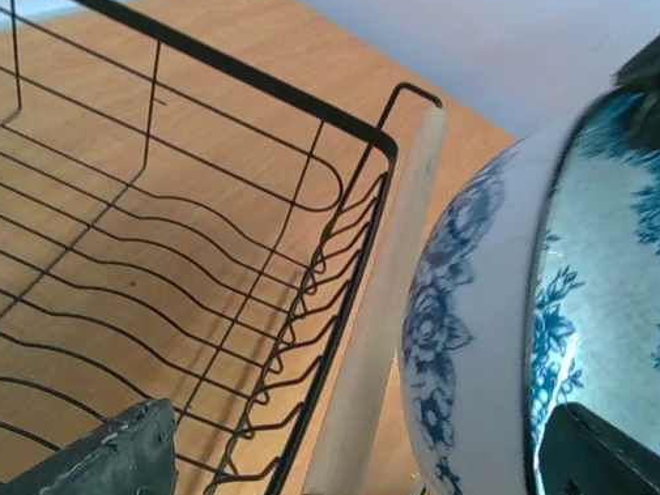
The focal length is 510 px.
Compute the norm of the vector from the spot at pixel [518, 72] to the wooden handle at pixel [371, 333].
[a] 26.8 inches
[b] 51.1 inches

a

whether the spot at pixel [379, 54] is farther from the viewer than the wooden handle at pixel [371, 333]
[a] Yes
[b] No

a

Range to the spot at pixel [518, 72]?
[a] 17.5 inches
[b] 29.5 inches

b

Please compare the spot at pixel [639, 316] and the spot at pixel [409, 169] and say which is nearer to the camera.
[a] the spot at pixel [639, 316]
[b] the spot at pixel [409, 169]

a

what is distance of the spot at pixel [633, 427] to the camera
[a] 10.1 inches
[b] 6.3 inches

b

Can you tell how far the spot at pixel [275, 440] is from the camera?
[a] 14.0 inches
[b] 20.2 inches
[c] 9.7 inches

a

